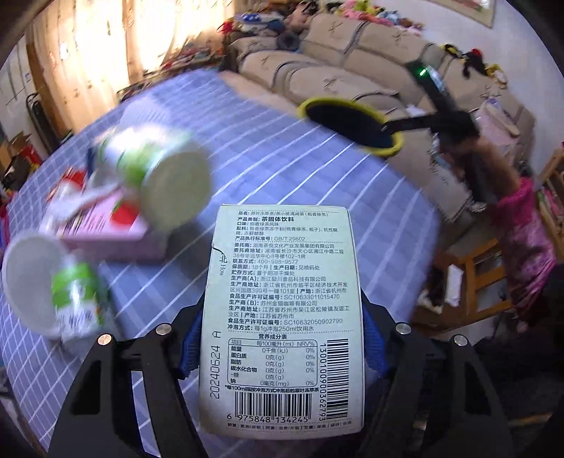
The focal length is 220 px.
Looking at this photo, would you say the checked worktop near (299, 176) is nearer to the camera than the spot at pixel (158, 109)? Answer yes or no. Yes.
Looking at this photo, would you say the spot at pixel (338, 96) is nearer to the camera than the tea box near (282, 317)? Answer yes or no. No.
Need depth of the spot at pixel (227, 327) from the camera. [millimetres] Approx. 84 mm.
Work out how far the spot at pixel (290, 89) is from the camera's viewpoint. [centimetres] Approx. 128.7 cm.
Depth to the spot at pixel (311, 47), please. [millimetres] Approx. 1496 mm.
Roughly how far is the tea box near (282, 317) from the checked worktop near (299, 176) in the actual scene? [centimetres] Approx. 19.1 cm.
